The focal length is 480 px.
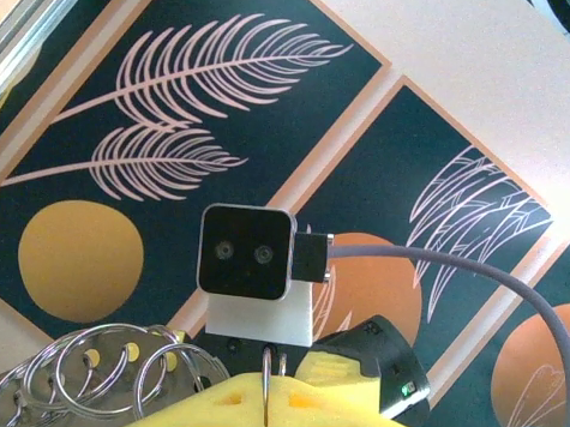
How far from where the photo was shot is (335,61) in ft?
2.259

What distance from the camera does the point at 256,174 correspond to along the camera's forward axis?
0.684 metres

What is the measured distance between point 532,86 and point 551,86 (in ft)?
0.096

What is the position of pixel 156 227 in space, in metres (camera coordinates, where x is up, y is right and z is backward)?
(-0.020, -0.184, -0.672)

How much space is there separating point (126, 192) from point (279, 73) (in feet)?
0.902

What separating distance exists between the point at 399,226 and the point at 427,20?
0.297 m

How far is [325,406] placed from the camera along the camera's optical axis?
76 millimetres

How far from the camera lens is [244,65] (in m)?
0.675

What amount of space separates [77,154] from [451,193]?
544 mm

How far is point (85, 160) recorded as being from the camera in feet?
2.153

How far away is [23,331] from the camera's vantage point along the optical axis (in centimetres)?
65.4

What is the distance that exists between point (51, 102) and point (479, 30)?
620 mm

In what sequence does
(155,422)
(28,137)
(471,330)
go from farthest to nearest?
(471,330), (28,137), (155,422)

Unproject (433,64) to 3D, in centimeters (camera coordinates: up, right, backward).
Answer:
(21.5, 21.4, -70.3)

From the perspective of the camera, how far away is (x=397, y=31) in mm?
695

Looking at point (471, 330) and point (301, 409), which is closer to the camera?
point (301, 409)

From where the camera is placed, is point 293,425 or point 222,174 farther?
point 222,174

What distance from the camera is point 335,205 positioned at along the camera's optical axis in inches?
27.49

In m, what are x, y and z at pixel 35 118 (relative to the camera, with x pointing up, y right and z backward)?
(0.134, -0.350, -0.646)

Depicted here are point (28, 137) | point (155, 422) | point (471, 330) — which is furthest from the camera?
point (471, 330)

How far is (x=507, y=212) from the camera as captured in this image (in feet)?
2.379

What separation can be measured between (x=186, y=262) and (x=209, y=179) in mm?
124
